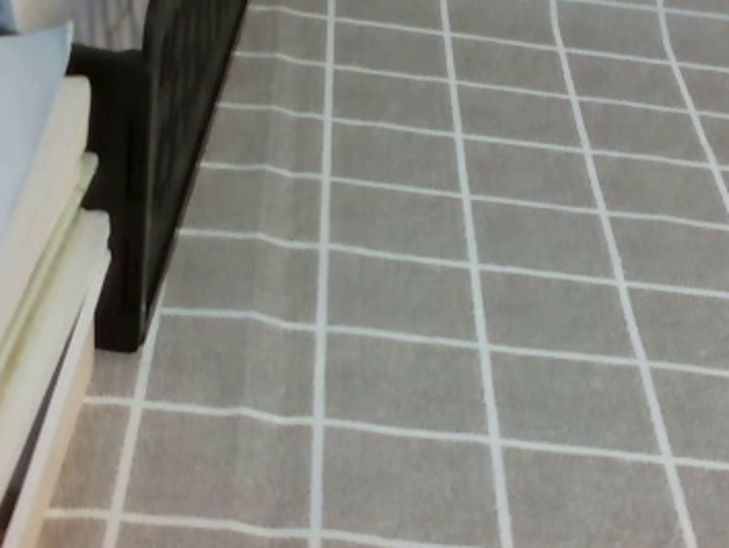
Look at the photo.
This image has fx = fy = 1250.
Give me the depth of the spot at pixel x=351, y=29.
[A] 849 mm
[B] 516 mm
[B]
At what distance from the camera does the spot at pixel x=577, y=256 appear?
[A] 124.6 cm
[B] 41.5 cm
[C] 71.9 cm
[B]
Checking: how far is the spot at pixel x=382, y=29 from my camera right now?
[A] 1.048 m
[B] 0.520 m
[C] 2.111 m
[B]
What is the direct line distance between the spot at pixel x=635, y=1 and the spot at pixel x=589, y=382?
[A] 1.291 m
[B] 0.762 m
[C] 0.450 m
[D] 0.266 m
[D]
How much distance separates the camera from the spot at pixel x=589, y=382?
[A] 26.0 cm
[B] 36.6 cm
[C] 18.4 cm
[B]
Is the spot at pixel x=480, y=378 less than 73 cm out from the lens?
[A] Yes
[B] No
[A]
